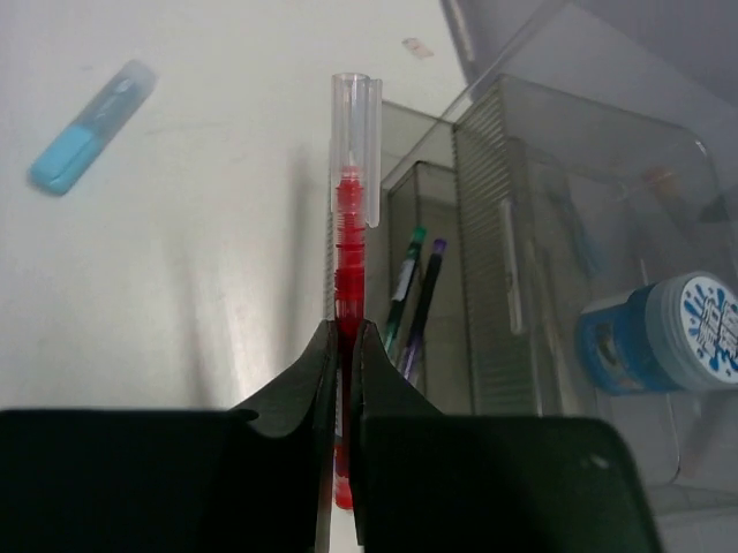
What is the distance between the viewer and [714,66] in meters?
0.337

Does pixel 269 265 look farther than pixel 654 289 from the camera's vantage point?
Yes

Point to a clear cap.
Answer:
[355,138]

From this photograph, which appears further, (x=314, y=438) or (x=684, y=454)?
(x=684, y=454)

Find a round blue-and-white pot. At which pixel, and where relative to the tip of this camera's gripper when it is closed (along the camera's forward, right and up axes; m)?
(657, 334), offset (0.089, 0.160, -0.011)

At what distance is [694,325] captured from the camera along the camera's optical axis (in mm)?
232

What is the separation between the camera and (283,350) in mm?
325

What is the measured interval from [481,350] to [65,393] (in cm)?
24.8

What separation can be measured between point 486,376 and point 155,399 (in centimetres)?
20.5

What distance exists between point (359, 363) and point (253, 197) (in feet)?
0.883

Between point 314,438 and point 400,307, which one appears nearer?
point 314,438

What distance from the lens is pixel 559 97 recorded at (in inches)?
10.82

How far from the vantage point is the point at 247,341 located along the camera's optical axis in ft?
1.039

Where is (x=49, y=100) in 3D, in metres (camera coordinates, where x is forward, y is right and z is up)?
(0.308, -0.221, 0.126)

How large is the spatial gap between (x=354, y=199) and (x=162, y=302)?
0.218m

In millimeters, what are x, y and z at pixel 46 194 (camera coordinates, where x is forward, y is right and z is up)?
(291, -211, 58)

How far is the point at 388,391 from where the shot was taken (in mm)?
90

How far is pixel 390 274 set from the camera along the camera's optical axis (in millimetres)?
376

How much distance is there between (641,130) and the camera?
311 millimetres
